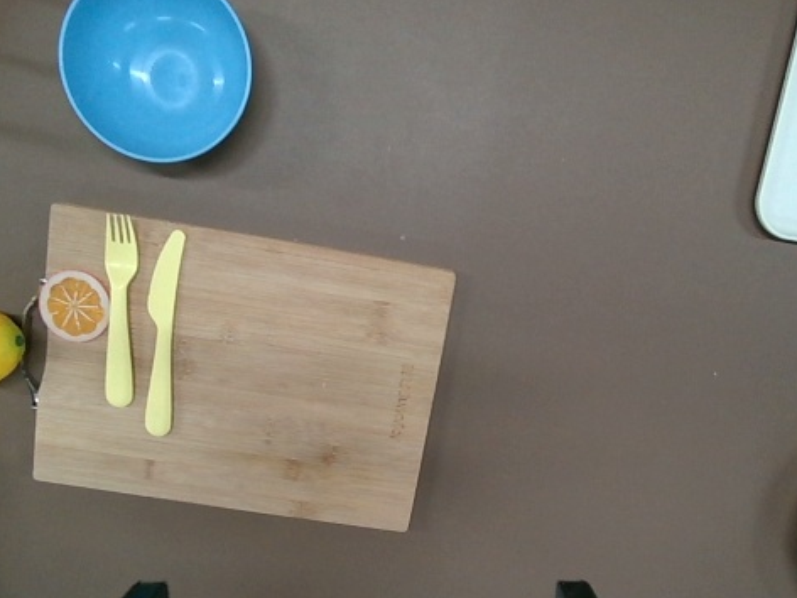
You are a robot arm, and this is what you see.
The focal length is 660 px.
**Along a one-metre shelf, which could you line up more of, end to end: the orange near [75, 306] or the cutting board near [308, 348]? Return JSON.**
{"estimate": "the orange"}

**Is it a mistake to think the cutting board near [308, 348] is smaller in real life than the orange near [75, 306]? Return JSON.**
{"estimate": "yes"}

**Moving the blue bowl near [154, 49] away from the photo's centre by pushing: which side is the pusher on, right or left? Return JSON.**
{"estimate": "right"}

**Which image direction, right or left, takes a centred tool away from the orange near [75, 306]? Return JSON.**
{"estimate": "right"}

